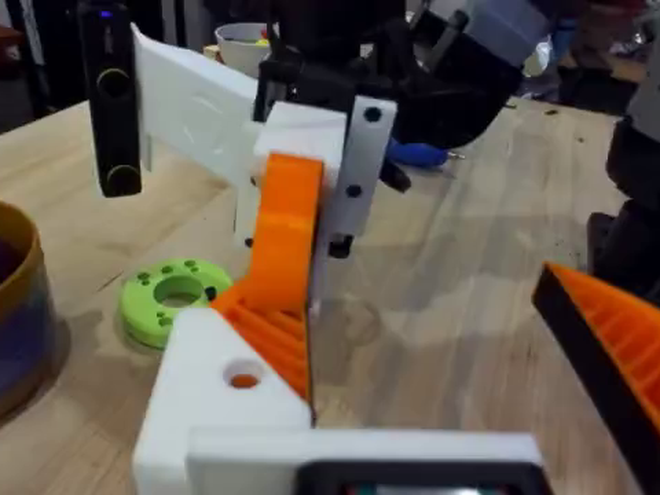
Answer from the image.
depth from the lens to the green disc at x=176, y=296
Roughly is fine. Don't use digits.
Forty centimetres.

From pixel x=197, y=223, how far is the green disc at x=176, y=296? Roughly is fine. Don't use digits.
Eleven centimetres.

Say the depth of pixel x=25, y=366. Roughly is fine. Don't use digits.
Thirty centimetres.

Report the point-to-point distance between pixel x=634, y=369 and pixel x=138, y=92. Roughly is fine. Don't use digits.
Twenty-eight centimetres.

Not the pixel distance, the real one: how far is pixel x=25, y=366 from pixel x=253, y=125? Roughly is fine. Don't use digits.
Twenty-one centimetres.

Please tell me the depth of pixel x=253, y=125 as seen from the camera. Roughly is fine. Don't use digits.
Twenty-three centimetres.

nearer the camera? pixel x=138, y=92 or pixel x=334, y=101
Pixel x=334, y=101.

